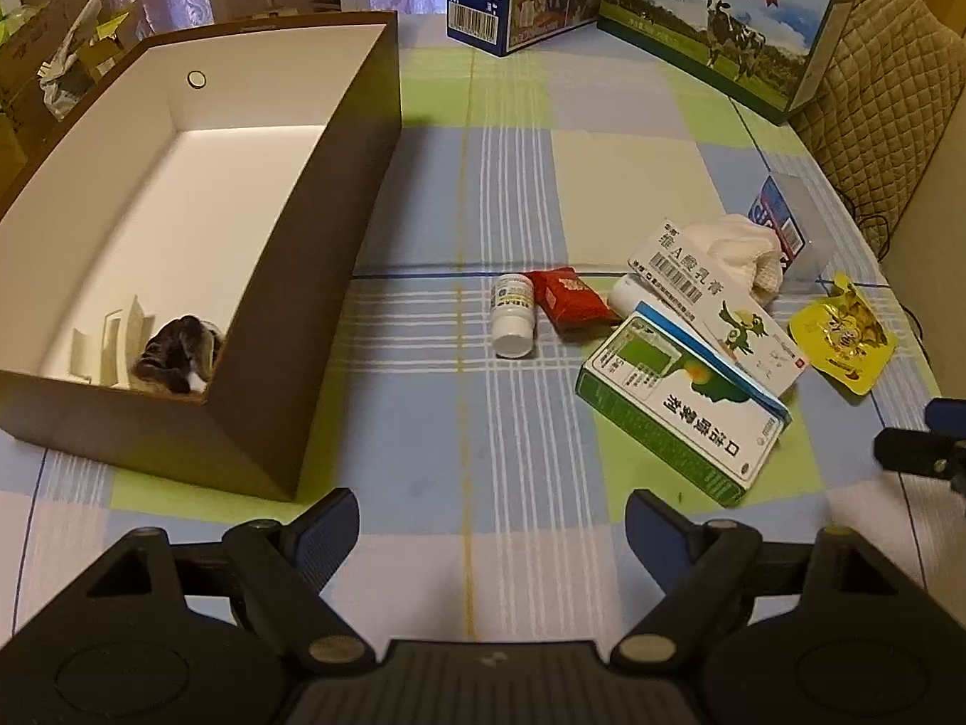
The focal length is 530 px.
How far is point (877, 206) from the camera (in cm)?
74.7
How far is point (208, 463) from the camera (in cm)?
22.0
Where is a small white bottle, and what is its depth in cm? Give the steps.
Position in the image: (513, 294)
Edges: (512, 273), (512, 358)
Apparent size = 358 - 273 = 85 px
Physical size ≈ 5.2 cm
Depth = focal length × physical size / apparent size = 530 × 5.2 / 85 = 32.4 cm
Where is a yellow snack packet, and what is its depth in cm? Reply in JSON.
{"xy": [836, 330], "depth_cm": 33.4}
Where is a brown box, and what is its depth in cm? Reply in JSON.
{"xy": [221, 169], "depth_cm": 39.6}
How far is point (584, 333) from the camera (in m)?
0.33
